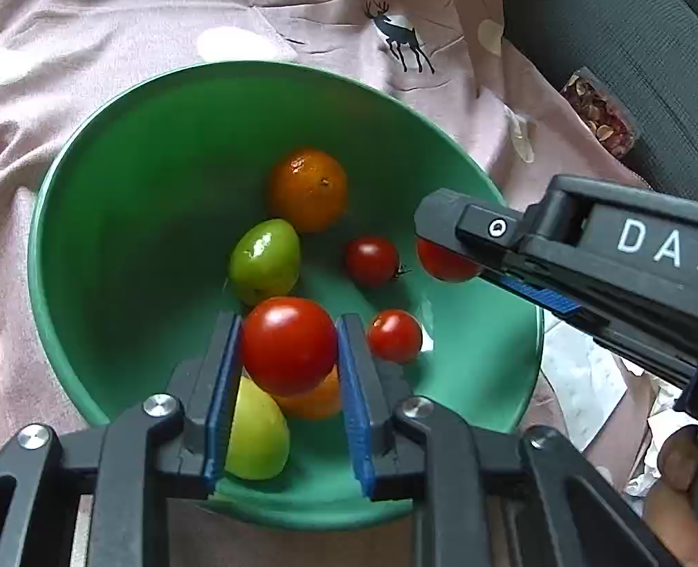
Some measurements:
Prompt: Which of the two, the red tomato near (290, 346) or the orange near (308, 190), is further from the camera?
a. the red tomato b. the orange
Response: b.

Prompt: nearer the camera? the yellow-green fruit near (256, 432) or the pink spotted cloth near (86, 10)
a. the yellow-green fruit b. the pink spotted cloth
Response: a.

Prompt: farther from camera: the green fruit near (265, 259) or the green bowl near (72, 211)?
a. the green fruit b. the green bowl
Response: a.

